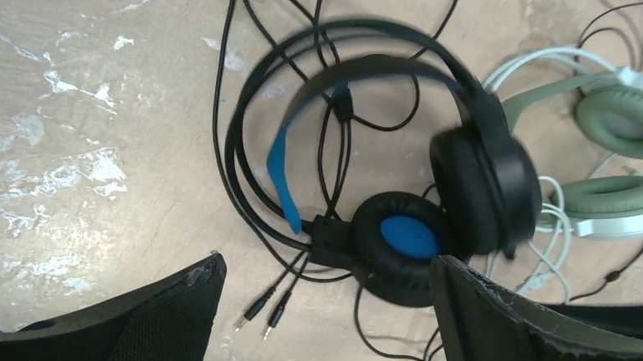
To get the teal cat-eared headset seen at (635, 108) centred in the shot as soon as possible, should the camera turn right or left?
Answer:
right
On which side of the teal cat-eared headset, right or left as the camera sees it, should a brace go so it doesn't tip when the gripper pushes it sideways?
Answer:
right
If the black headphones were moved to the opposite side of the gripper, would it then be to the left of the gripper from the camera's view?
Answer:
yes
Which way should the gripper move sideways to back away from the black headphones, left or right, from the camera's view?
Answer:
left
